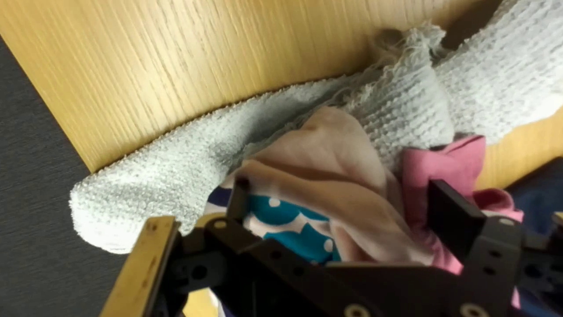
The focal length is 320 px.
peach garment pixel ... (325, 145)
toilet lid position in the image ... not in this picture
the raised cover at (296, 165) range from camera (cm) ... no raised cover visible
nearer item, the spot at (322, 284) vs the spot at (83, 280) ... spot at (322, 284)
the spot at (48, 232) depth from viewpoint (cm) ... 115
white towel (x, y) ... (166, 171)
